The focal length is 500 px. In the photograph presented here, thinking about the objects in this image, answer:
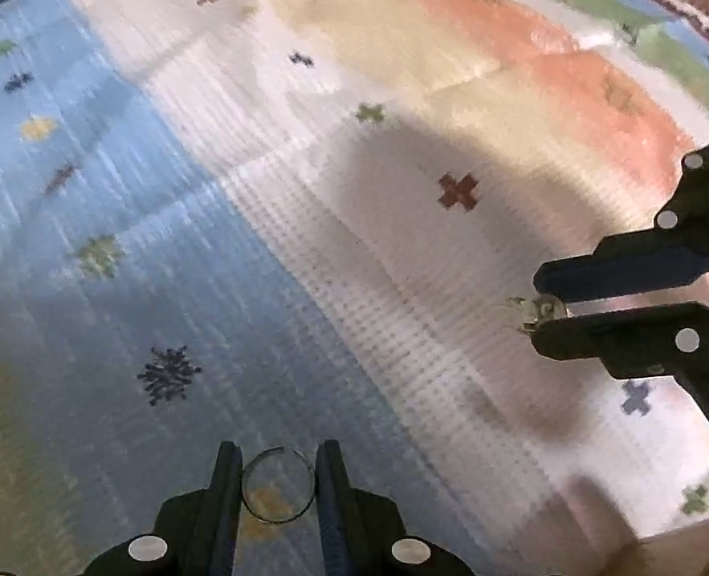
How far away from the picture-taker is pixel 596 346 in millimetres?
129

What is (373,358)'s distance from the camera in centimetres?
17.5

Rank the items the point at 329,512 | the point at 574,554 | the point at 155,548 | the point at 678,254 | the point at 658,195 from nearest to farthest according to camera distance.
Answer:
the point at 155,548 → the point at 329,512 → the point at 678,254 → the point at 574,554 → the point at 658,195

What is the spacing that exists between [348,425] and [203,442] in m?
0.050

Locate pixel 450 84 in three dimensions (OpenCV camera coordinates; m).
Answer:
(0.056, -0.114, 0.259)

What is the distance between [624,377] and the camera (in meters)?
0.124

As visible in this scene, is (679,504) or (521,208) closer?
(679,504)

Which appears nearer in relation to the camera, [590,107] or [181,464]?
[181,464]

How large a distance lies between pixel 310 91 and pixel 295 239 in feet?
0.305

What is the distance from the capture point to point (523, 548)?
147 mm

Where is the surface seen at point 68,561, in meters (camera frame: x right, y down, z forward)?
(-0.092, 0.090, 0.124)

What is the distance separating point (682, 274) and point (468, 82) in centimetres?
18.0

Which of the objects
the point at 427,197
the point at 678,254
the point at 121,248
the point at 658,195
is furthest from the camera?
the point at 658,195

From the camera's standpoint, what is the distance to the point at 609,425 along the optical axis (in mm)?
171

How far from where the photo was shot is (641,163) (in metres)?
0.261

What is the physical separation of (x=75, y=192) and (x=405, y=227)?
0.148 meters

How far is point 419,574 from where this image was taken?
7.0 cm

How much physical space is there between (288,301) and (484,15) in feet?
0.920

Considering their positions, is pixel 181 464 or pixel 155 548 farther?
pixel 181 464

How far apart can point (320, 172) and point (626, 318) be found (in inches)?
5.52

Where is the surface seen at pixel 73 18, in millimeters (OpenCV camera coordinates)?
(-191, -203, 277)

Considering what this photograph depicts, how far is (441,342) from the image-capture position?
180 mm

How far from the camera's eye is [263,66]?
247mm
